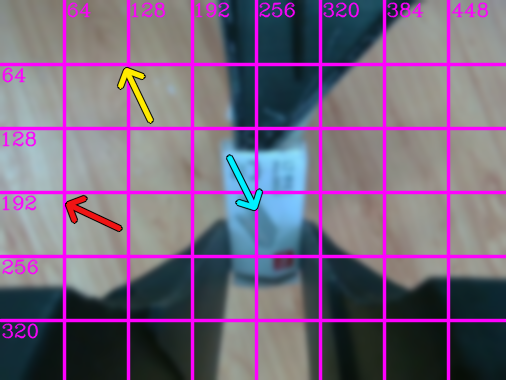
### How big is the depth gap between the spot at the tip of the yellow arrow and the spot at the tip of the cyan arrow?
approx. 16.6 centimetres

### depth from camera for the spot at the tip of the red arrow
approx. 26.9 centimetres

